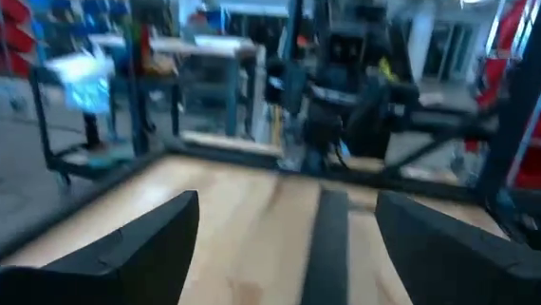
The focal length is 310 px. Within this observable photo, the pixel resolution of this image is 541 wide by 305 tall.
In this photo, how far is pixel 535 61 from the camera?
52.7 cm

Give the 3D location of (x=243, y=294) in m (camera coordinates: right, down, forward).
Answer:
(-0.033, 0.172, 0.374)

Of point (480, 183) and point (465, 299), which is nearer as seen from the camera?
point (465, 299)

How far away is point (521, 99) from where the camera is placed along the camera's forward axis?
0.55 metres

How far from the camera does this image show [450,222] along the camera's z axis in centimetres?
8.0

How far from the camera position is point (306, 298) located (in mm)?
375

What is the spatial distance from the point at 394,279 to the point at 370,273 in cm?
3.1

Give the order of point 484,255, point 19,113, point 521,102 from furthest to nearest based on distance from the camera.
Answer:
point 19,113, point 521,102, point 484,255

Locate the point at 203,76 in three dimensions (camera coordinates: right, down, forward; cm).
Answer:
(-56.7, -64.2, 257.3)

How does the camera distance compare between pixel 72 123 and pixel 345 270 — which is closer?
pixel 345 270

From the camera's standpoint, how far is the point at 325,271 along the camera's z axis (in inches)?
16.49

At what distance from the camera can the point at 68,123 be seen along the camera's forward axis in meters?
2.75

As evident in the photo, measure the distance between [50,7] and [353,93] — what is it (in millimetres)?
2831

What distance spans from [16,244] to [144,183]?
8.79 inches

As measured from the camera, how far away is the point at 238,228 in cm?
48.7

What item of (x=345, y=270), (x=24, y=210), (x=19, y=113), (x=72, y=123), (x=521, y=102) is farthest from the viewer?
(x=19, y=113)

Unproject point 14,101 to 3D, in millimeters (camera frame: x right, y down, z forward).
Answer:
(-2716, -545, 3143)

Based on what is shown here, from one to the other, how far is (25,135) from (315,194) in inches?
123.73

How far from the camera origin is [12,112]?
10.499 ft

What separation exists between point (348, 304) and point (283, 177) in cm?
32.5

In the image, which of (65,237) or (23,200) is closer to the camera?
(65,237)

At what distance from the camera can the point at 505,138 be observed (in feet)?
1.90
